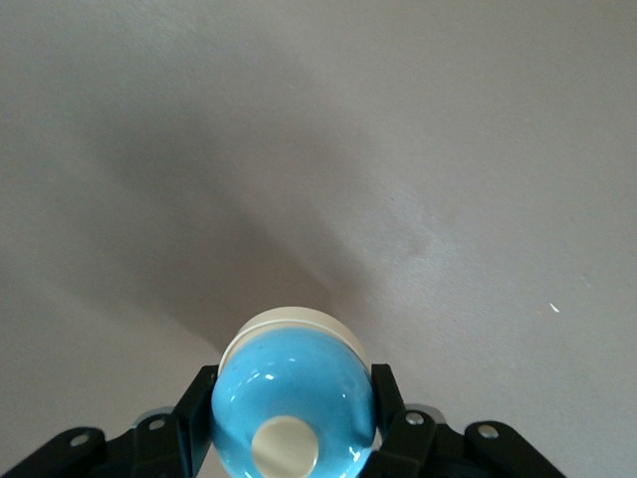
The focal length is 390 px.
Tell me how far it is between the blue bell at (x=294, y=403) and pixel (x=137, y=112). Report lengths in millimeters. A rough figure will do. approx. 149 millimeters
What's the camera depth reading for the blue bell at (x=294, y=403) in millimeters? A rough figure will do. approx. 118 millimeters
Estimate the true distance between pixel (x=75, y=38) and pixel (x=569, y=415). Report lengths in millimeters. A rough figure will do. approx. 314 millimeters
how far between pixel (x=398, y=225) and pixel (x=88, y=369)
Report lengths in millimeters. A rough figure will do. approx. 176 millimeters
what is distance of pixel (x=137, y=112) to the camera
Report lengths in millimeters. A rough figure will do. approx. 181 millimeters
